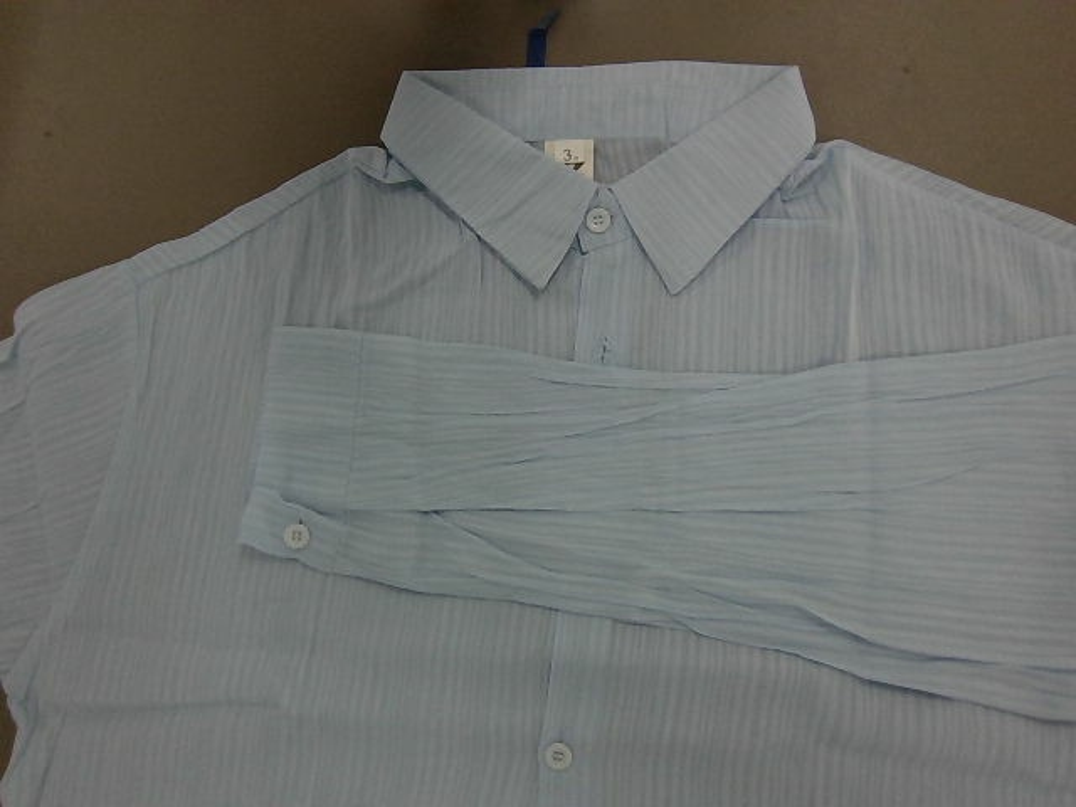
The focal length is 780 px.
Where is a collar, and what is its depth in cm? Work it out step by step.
Pixel: (737, 121)
Edge pixels: (416, 177), (784, 177)
Apparent size = 784 - 416 = 368 px
Actual size: about 18.2 cm
Distance = focal length * actual size / apparent size = 780 * 18.2 / 368 = 38.6 cm
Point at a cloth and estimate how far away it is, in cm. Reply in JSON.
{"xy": [185, 664], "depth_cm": 38.1}
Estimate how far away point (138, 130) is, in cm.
43.2
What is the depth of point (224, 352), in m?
0.41
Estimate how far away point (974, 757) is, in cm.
33.0
